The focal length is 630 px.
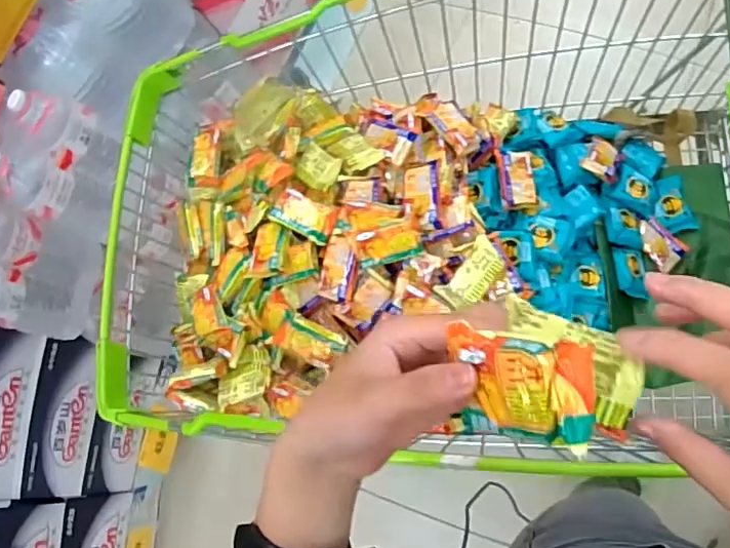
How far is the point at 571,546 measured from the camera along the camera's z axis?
0.428m

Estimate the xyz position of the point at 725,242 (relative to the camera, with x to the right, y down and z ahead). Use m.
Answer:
(0.488, -0.047, 0.759)

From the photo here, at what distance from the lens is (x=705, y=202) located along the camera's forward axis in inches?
31.44

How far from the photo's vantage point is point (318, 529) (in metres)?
0.323

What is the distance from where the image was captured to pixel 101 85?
101.6 centimetres

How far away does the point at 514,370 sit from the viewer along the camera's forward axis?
23.3 centimetres

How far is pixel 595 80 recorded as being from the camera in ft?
4.540

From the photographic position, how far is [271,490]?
32.5 cm

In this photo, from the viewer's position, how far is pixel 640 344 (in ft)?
0.715

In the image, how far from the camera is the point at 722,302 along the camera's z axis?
0.695 feet

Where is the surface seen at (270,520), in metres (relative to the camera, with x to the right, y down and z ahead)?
(-0.059, 0.131, 0.327)
